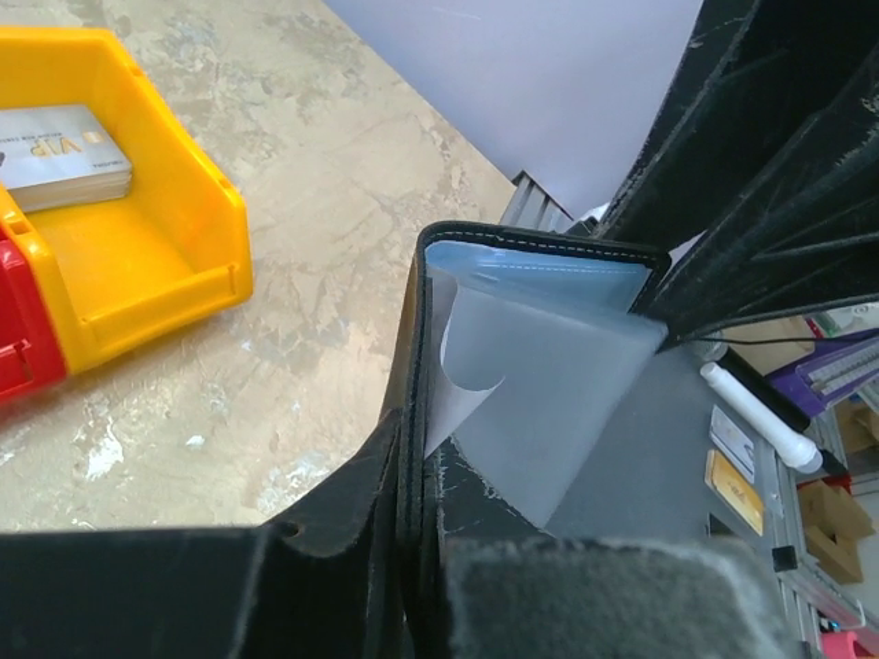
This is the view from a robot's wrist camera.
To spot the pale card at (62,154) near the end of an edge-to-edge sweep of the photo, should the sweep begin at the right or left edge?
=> right
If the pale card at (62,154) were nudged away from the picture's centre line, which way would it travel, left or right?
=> left
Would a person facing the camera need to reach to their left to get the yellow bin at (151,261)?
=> no
